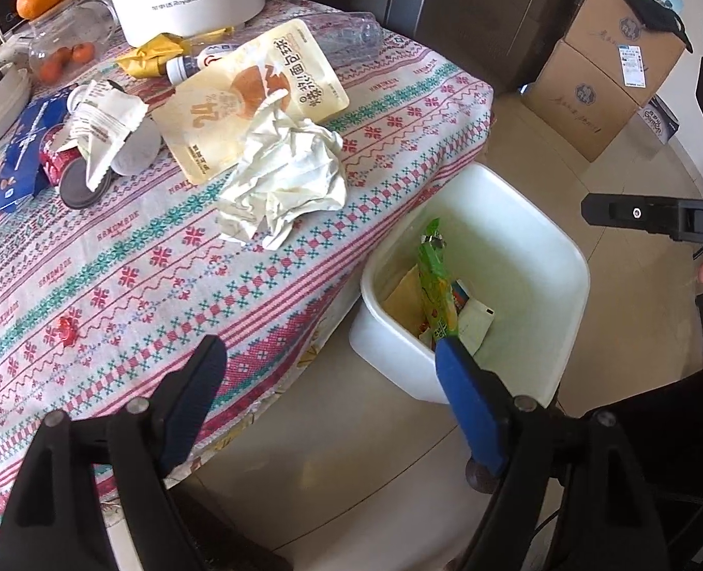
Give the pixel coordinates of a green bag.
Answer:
(434, 289)

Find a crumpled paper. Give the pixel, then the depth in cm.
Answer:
[287,180], 18.7 cm

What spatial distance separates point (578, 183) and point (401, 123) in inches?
32.22

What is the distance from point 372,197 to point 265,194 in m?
0.078

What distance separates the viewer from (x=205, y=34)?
23.3cm

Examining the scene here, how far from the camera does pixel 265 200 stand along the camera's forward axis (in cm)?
19.2

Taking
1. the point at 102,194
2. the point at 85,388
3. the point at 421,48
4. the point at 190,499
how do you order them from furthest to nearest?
the point at 190,499 > the point at 421,48 > the point at 102,194 > the point at 85,388

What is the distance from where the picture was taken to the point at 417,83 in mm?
286

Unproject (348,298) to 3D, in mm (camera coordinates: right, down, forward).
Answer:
(-2, 11, 271)

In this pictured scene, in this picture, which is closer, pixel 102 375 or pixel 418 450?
pixel 102 375

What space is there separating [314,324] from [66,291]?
0.194m

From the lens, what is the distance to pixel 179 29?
24.2cm

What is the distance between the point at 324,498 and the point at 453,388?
44.2 cm

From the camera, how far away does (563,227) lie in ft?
2.177

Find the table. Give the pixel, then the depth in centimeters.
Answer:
(101, 294), 17.3 centimeters

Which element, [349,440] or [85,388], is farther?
[349,440]

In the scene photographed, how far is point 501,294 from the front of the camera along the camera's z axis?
439 mm

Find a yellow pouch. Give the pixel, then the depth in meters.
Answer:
[251,103], 0.218 meters

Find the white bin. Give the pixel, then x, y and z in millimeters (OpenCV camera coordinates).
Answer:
[546, 263], at (248, -22, 350)

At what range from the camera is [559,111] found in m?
0.759

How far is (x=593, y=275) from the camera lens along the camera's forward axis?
0.631 m

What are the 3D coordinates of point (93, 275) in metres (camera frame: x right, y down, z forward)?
(-0.186, -0.003, 0.176)
